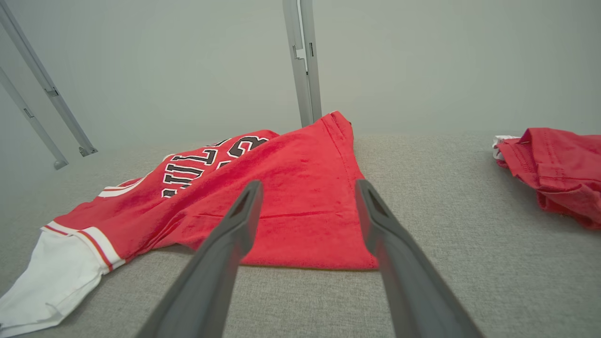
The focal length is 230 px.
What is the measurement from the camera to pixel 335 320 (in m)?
0.17

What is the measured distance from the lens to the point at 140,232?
0.24m

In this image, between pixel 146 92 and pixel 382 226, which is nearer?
pixel 382 226

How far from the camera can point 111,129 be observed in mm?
939

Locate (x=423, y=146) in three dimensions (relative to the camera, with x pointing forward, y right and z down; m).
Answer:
(0.358, 0.193, -0.034)

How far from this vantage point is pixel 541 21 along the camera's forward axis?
498 mm

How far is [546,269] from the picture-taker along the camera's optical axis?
0.17 m

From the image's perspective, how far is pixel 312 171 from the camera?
28.7cm

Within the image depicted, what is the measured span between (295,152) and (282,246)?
5.12 inches

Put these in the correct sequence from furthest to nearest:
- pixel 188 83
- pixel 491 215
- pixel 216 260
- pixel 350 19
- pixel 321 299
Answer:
1. pixel 188 83
2. pixel 350 19
3. pixel 491 215
4. pixel 321 299
5. pixel 216 260

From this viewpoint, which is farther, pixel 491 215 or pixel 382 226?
pixel 491 215

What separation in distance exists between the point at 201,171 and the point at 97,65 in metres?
0.84

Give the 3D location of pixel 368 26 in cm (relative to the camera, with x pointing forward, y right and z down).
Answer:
(58.9, 17.8, -36.5)

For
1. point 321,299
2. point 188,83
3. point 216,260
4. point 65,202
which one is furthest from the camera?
point 188,83

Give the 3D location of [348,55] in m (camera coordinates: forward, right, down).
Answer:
(0.636, 0.134, -0.313)

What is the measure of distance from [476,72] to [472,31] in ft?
0.34

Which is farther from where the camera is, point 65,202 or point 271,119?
point 271,119

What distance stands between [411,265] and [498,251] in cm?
19.3

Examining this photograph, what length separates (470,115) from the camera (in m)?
0.65

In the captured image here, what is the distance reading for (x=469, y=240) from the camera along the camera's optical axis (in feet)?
0.67

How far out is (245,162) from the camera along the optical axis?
293 millimetres

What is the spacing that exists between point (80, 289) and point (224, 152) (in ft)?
0.69

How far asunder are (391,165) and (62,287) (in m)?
0.40
